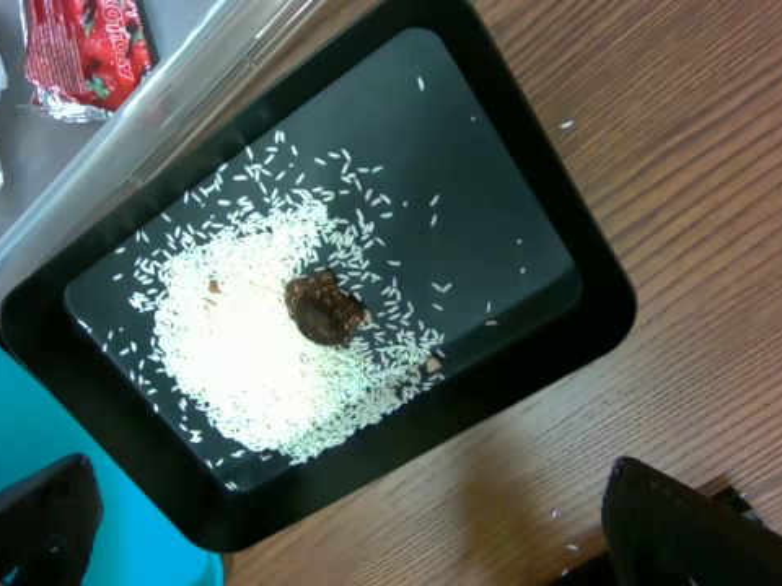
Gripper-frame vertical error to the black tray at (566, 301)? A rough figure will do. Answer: Move 0.05 metres down.
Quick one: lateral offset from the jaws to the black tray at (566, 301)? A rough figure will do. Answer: Close to 0.12 metres to the right.
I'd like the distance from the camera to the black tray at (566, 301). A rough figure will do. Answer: I'd say 0.28 metres.
